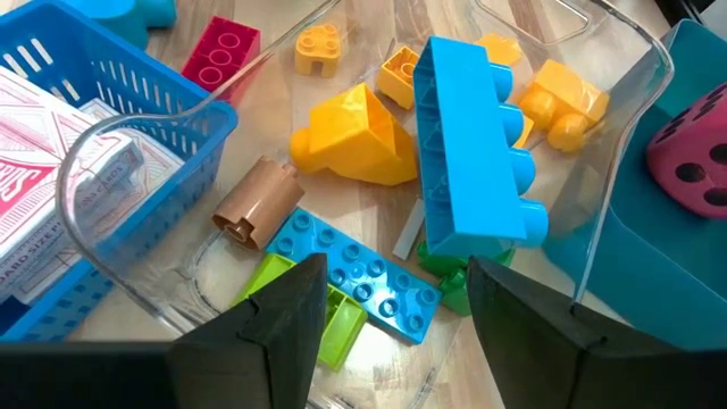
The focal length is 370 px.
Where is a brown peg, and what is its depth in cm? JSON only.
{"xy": [253, 210], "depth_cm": 18.3}
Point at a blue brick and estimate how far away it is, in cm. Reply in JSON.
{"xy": [398, 299], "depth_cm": 20.2}
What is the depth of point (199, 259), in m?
0.197
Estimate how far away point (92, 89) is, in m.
0.206
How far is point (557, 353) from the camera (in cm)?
6.5
